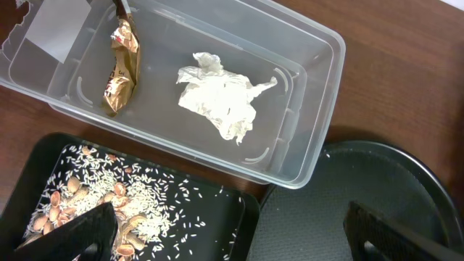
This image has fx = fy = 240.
Laterally, the gold-brown wrapper at (121,85) lies away from the gripper tips by 0.14 m to the left.
Relative to the gripper, the white tissue at (218,95) is on the left.
In the pointing direction, the distance still to close between the jaws and the black tray at (228,209) is 0.18 m.
The gripper's remaining advance to be level with the white tissue at (218,95) is 0.22 m.
Ignoring sideways offset, the gold-brown wrapper at (121,85) is ahead of the fingertips along the gripper's axis by 0.21 m.
